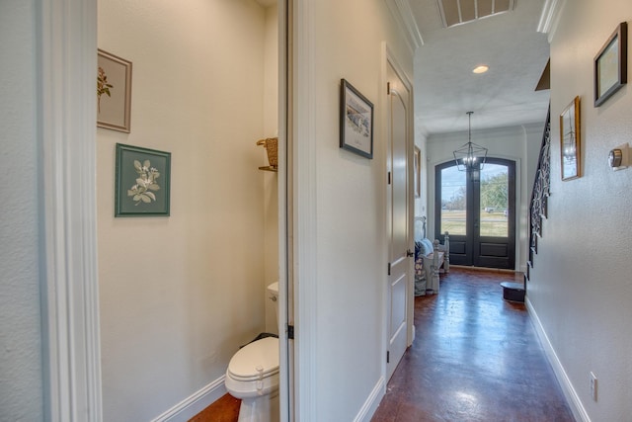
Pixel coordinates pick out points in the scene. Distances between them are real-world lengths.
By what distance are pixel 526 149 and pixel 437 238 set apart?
2.38 meters

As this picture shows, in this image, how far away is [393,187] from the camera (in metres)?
2.27

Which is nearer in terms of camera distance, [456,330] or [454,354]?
[454,354]

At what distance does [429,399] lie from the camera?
6.70 ft

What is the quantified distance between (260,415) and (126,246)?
1123 mm

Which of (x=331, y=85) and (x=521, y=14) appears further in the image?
(x=521, y=14)

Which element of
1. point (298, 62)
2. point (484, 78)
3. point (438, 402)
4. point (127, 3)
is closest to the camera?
point (298, 62)

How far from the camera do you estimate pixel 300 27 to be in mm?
1188

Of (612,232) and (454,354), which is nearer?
(612,232)

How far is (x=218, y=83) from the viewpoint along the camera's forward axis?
2.09 m

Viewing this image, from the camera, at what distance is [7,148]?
426 mm

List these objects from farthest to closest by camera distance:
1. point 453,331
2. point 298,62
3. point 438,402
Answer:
1. point 453,331
2. point 438,402
3. point 298,62

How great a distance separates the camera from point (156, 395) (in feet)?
5.57

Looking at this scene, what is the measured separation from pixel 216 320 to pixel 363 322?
1000 millimetres

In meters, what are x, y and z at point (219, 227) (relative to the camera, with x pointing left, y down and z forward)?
(0.66, 0.11, 2.09)

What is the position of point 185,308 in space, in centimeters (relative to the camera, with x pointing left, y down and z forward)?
(80, 60, 187)

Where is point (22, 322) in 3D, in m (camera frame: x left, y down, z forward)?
(0.42, 0.16, 0.44)

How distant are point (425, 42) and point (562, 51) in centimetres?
112

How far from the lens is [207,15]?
6.51 ft

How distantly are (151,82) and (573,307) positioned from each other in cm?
283

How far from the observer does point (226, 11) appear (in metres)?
2.12

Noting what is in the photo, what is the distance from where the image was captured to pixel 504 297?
165 inches

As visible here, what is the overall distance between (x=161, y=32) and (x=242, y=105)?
2.25 ft
